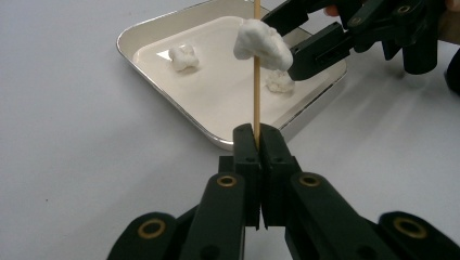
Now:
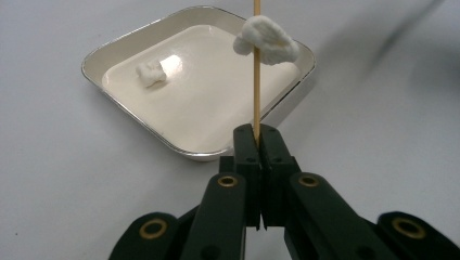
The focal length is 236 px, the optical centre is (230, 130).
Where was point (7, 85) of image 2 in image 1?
[37, 51]
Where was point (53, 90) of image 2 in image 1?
[84, 62]
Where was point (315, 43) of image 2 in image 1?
hidden
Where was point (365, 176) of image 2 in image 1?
[389, 185]
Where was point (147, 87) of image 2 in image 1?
[178, 71]
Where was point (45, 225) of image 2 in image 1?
[74, 195]
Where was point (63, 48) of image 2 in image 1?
[94, 21]
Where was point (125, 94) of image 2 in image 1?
[156, 75]
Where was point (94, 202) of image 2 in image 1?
[123, 178]
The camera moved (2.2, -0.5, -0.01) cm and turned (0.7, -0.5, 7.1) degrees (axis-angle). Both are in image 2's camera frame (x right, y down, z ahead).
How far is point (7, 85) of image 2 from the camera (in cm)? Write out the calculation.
Match in image 1: (37, 51)
Lens distortion: small
With the camera's turn undone = (37, 51) rotated by (-0.7, 0.5, -7.1) degrees = (33, 79)
Shift in x = 33 - 7 = 26 px
Pixels from centre = 33 - 230 = -197 px
Depth = (focal length × move right - pixels from centre × move ahead) / shift = (236 × 2.2 - (-197) × (-0.01)) / 26 = (519.2 - 1.97) / 26 = 517.23 / 26 = 19.9 cm
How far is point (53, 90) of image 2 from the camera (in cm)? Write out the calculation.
Match in image 1: (84, 62)
Lens distortion: small
With the camera's turn undone = (84, 62) rotated by (-0.7, 0.5, -7.1) degrees = (80, 84)
Shift in x = 80 - 53 = 27 px
Pixels from centre = 80 - 230 = -150 px
Depth = (focal length × move right - pixels from centre × move ahead) / shift = (236 × 2.2 - (-150) × (-0.01)) / 27 = (519.2 - 1.5) / 27 = 517.7 / 27 = 19.2 cm
